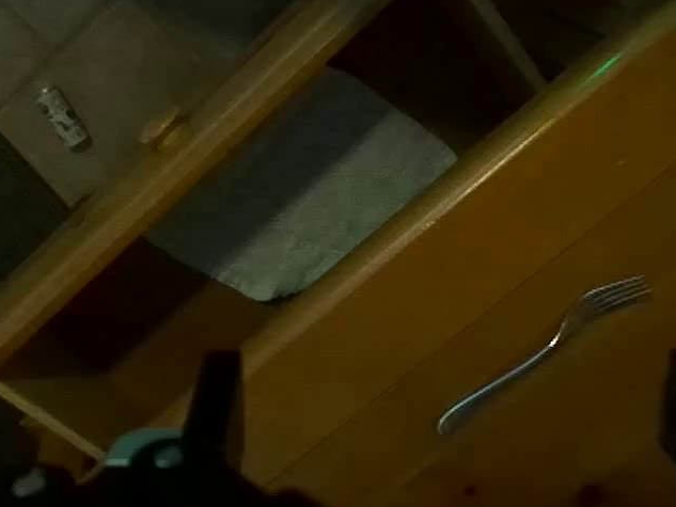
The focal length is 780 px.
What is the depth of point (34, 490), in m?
0.105
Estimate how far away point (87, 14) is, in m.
1.233
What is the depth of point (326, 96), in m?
0.702
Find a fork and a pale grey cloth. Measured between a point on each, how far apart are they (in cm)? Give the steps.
Fork: pixel (527, 359), depth ≈ 55.7 cm
Pale grey cloth: pixel (326, 177), depth ≈ 73.5 cm
Offset in the image plane ≈ 20.6 cm
Depth offset = 73.5 − 55.7 = 17.8 cm
Total distance = √(offset in the image plane² + depth offset²) = √(20.6² + 17.8²) = 27.2 cm
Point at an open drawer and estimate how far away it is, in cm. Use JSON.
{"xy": [211, 151], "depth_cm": 56.4}
